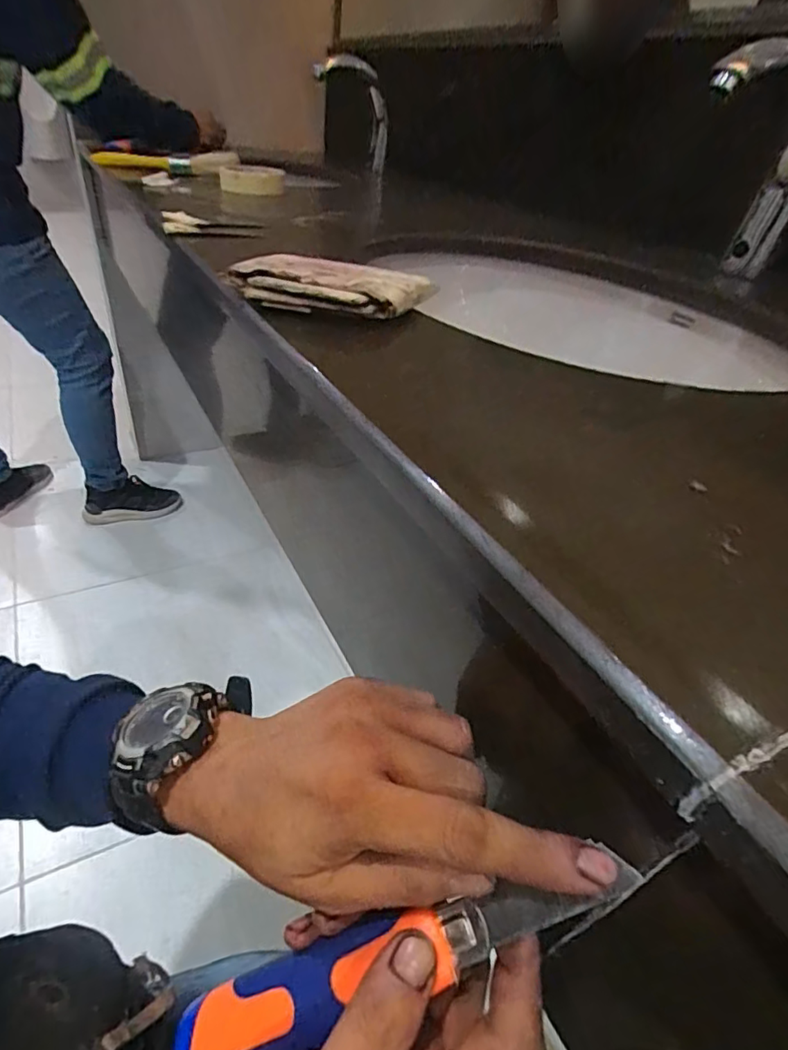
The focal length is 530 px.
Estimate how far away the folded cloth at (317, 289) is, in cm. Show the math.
Opposite edges: (226, 272), (425, 300)
Actual span: about 13.9 cm
Apparent span = sqrt((425 - 226)^2 + (300 - 272)^2) = 201 px
Depth = focal length * actual span / apparent span = 530 * 13.9 / 201 = 36.7 cm
